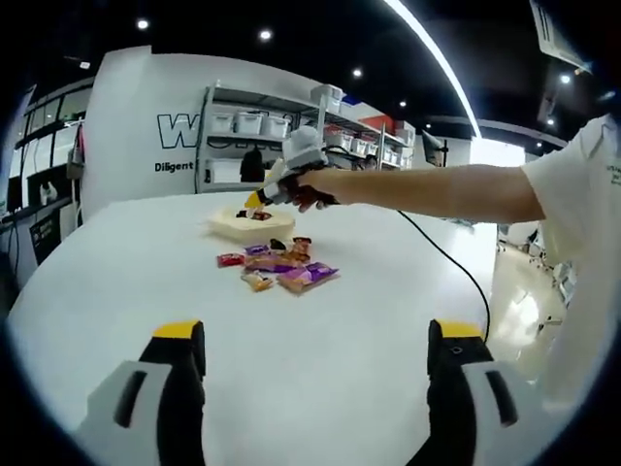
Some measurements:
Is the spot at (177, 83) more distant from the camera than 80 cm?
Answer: Yes.
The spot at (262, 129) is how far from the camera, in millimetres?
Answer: 2172
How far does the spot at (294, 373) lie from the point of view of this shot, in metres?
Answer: 0.137
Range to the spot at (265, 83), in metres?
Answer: 2.428
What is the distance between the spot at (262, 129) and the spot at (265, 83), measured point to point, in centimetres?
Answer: 108.2
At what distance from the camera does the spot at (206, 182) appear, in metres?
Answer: 2.167
